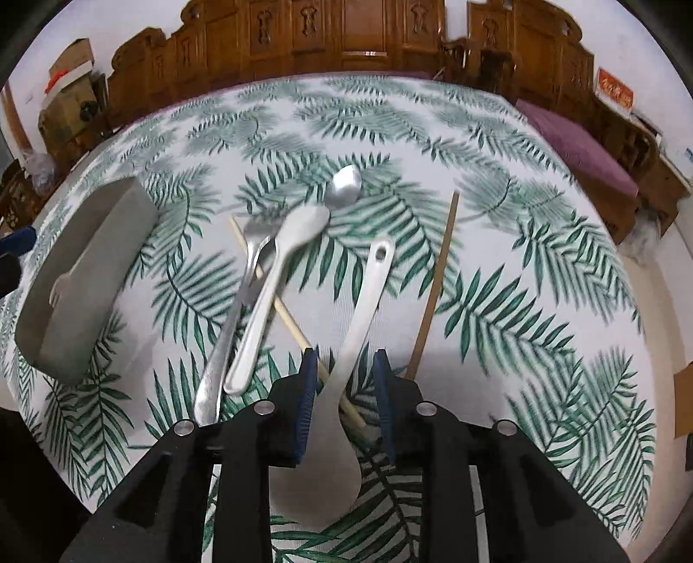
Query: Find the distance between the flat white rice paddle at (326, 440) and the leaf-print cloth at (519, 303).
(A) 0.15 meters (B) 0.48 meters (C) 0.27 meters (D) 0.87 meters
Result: (A) 0.15 meters
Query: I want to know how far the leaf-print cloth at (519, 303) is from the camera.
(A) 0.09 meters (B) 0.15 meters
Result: (B) 0.15 meters
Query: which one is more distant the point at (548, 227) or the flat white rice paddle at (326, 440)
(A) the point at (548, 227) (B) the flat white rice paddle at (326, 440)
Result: (A) the point at (548, 227)
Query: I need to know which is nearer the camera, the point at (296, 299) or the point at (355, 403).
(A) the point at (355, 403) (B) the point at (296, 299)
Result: (A) the point at (355, 403)
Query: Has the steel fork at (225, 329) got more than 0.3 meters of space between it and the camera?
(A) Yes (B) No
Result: (B) No
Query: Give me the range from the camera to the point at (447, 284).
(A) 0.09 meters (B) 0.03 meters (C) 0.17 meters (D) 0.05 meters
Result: (C) 0.17 meters
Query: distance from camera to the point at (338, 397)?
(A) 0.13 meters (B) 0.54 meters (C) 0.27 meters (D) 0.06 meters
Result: (A) 0.13 meters
